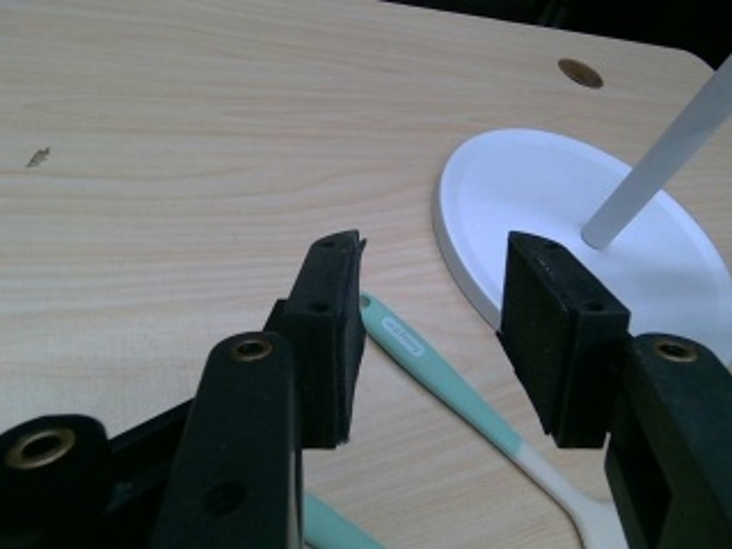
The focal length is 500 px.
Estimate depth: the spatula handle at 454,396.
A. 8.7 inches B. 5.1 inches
A. 8.7 inches
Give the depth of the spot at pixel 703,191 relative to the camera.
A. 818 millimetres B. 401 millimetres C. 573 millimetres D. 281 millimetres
B. 401 millimetres
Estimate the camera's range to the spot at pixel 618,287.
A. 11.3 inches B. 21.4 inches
A. 11.3 inches
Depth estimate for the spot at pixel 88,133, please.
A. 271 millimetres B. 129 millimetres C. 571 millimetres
A. 271 millimetres
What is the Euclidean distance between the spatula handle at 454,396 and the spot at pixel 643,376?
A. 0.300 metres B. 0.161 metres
B. 0.161 metres
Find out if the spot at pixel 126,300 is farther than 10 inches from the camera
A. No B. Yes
A. No
